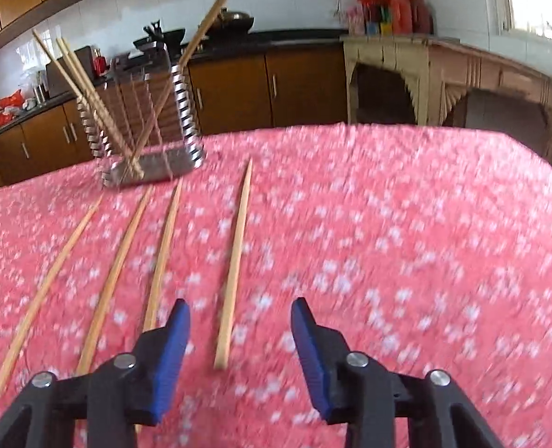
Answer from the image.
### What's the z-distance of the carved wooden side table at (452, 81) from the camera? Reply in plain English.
Depth: 23.9 in.

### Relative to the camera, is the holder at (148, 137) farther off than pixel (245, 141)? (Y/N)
N

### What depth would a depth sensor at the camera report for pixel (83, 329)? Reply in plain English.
About 6.0 in from the camera.

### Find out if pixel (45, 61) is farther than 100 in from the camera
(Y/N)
N

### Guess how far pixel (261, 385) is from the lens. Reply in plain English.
About 5.1 in from the camera.

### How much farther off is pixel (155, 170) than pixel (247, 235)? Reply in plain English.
Pixel (155, 170) sits 3.7 in further back.

